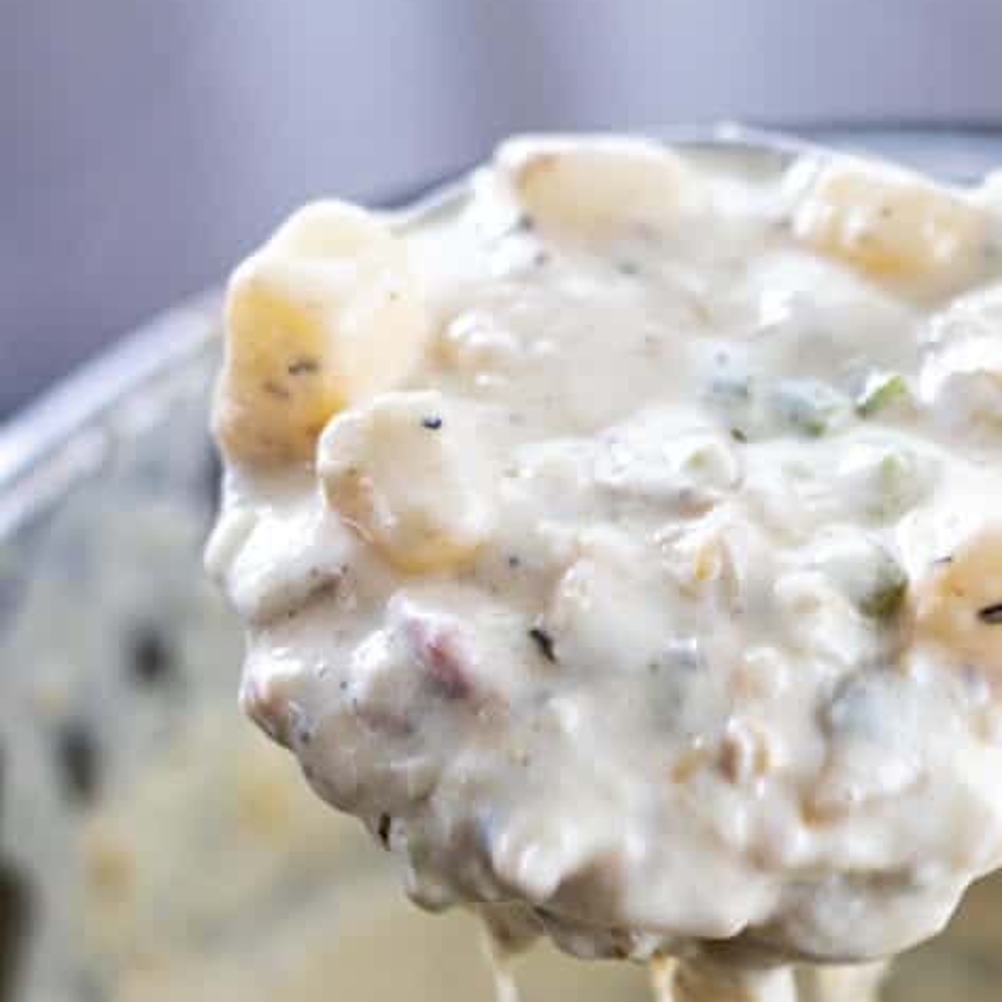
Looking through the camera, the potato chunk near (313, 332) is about 36.5 centimetres away.
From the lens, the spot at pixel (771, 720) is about 34.3 centimetres away.
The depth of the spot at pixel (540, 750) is 34.3 centimetres.
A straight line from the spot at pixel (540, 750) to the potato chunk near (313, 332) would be 4.6 centimetres long.
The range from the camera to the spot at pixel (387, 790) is 34.9 centimetres.
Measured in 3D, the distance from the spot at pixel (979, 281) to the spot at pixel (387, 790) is 7.6 centimetres.
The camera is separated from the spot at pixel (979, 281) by 38.4 centimetres.
